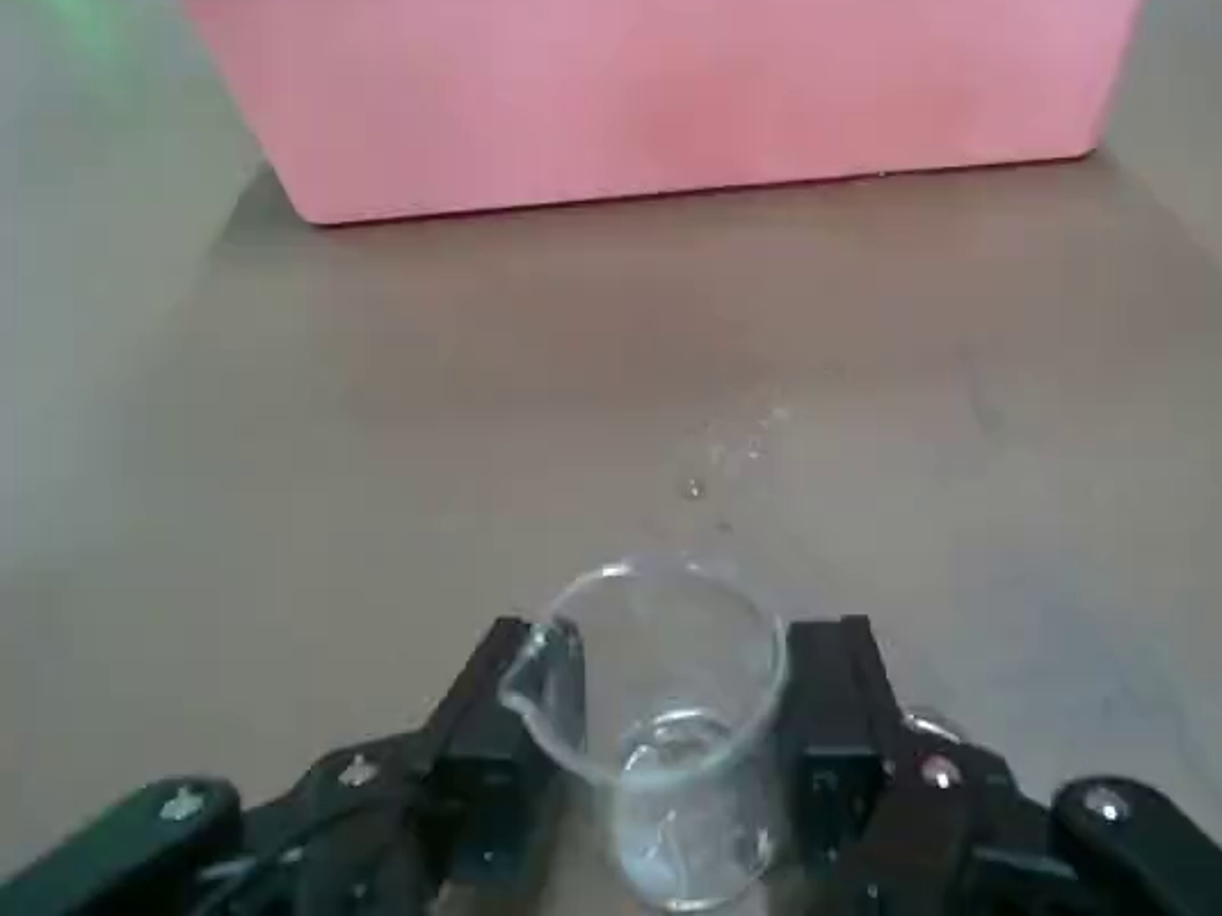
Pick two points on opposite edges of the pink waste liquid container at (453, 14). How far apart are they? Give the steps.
Actual size ≈ 29.9 cm
Edge pixels: (195, 21), (1134, 21)
Size in the image = 1134 − 195 = 939 px
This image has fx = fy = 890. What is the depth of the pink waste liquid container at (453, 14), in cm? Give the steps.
Depth = focal length × actual size / size in the image = 890 × 29.9 / 939 = 28.3 cm
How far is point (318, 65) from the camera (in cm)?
28.0
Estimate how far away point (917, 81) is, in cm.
30.1
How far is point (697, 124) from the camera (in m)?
0.31
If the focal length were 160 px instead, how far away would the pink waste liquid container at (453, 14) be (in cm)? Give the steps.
Depth = focal length × actual size / size in the image = 160 × 29.9 / 939 = 5.1 cm
